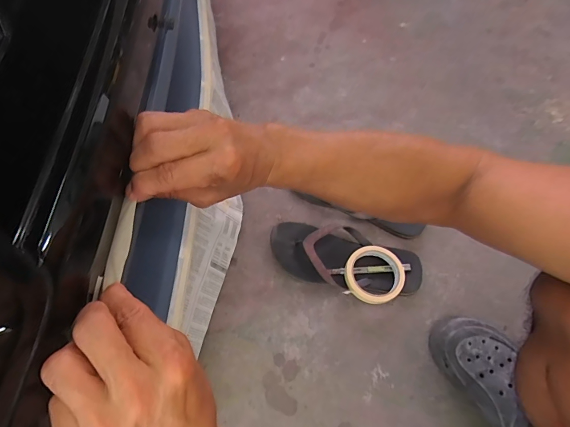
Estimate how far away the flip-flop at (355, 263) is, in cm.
64.6
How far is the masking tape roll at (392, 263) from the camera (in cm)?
62.5
